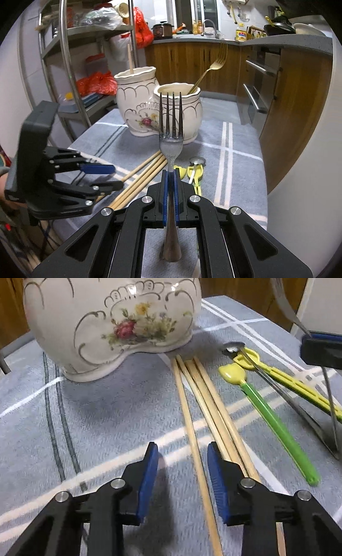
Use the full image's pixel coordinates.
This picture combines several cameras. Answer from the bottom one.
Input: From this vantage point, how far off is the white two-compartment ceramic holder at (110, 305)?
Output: 121 millimetres
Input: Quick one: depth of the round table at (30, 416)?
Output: 152 millimetres
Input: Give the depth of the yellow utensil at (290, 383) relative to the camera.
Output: 157 millimetres
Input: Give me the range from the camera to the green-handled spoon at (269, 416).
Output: 140 millimetres
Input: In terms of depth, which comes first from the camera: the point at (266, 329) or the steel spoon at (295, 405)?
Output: the steel spoon at (295, 405)
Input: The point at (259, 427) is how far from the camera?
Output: 140 millimetres
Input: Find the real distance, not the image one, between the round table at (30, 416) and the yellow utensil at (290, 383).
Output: 262 millimetres
